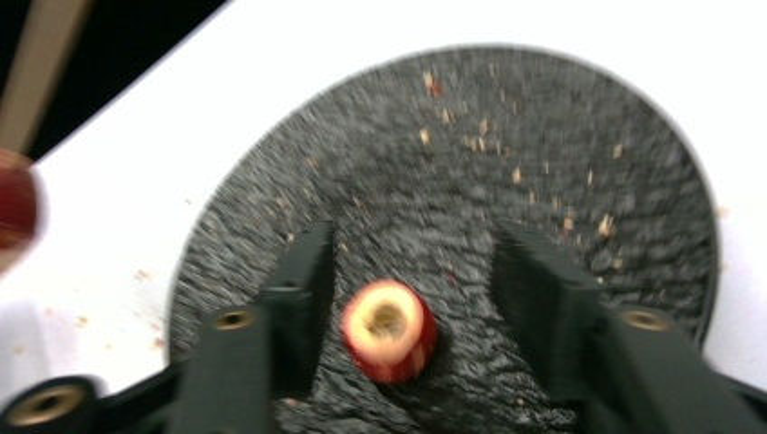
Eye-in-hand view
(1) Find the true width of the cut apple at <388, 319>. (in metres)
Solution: 0.031 metres
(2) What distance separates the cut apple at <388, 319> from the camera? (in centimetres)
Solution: 12.6 centimetres
